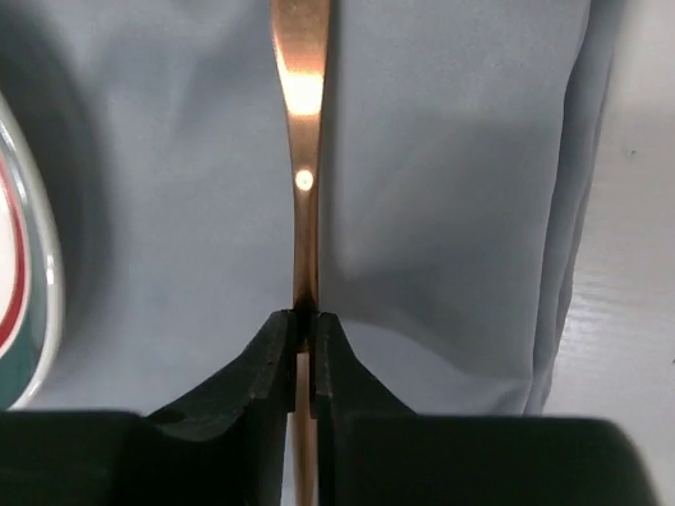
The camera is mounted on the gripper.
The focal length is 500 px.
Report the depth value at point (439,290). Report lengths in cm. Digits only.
14.1
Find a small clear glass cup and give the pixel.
not found
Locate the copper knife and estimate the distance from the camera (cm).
(306,148), 12.9 cm
